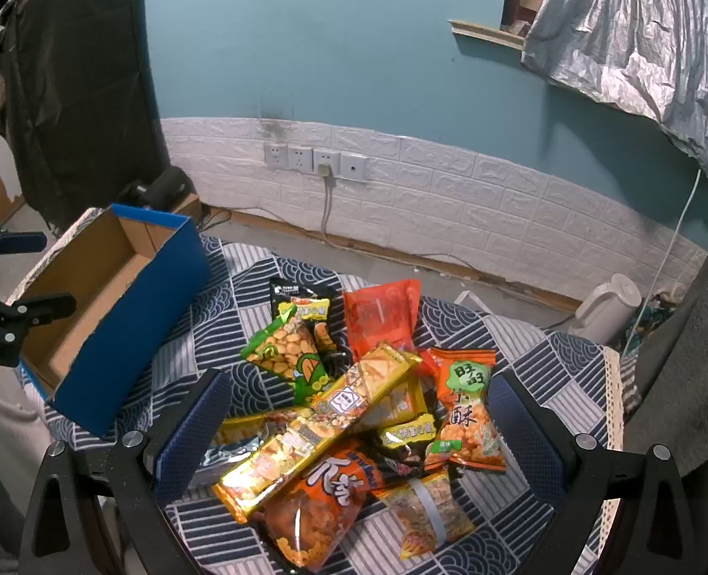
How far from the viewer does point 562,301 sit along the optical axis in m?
0.88

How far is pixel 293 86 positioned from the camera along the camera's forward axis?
0.72m

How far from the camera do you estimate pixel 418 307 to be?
16.32 inches

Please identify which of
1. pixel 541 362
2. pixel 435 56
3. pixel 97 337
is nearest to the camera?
pixel 97 337

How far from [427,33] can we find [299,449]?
78.7 cm

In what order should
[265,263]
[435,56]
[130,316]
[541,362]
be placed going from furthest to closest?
1. [435,56]
2. [265,263]
3. [541,362]
4. [130,316]

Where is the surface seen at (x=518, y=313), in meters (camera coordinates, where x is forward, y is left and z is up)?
(0.889, -0.515, -0.084)

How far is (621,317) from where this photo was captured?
0.64 metres

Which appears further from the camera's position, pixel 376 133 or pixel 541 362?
pixel 376 133

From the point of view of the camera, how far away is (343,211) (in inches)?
38.56

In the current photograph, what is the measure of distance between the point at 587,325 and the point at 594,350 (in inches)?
19.22

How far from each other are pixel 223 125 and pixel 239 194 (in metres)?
0.28

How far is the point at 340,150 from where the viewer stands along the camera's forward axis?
827mm

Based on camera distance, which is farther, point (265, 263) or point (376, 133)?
point (376, 133)

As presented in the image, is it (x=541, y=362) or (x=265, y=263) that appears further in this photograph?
(x=265, y=263)

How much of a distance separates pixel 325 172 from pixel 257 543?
895mm

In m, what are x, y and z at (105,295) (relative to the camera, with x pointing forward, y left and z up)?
(0.428, 0.439, -0.015)

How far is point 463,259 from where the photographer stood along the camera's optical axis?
0.95 metres

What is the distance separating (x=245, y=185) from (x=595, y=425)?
3.790 feet

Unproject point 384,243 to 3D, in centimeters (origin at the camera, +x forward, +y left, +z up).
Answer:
(101.2, -9.7, 14.4)

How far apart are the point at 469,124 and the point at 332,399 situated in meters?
0.69

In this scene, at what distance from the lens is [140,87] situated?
29.98 inches

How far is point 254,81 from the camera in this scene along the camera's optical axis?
0.74 meters
